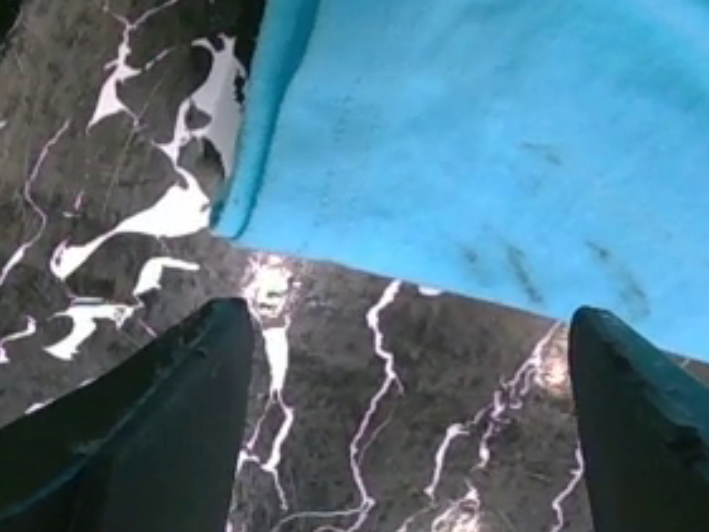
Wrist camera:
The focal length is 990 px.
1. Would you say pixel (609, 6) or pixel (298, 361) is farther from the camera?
Pixel (298, 361)
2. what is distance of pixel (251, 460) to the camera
Approx. 228 millimetres
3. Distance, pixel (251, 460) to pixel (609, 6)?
Approx. 126 millimetres
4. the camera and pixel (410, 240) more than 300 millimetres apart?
No
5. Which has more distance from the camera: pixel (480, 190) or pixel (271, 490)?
Pixel (271, 490)
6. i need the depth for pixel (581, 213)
Approx. 198 millimetres
